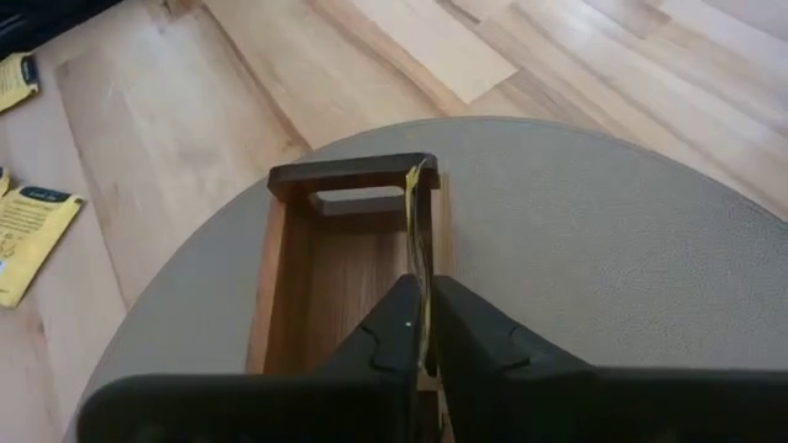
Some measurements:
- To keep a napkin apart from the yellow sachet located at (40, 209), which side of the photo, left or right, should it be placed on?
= right
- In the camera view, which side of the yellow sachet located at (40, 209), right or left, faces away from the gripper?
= left
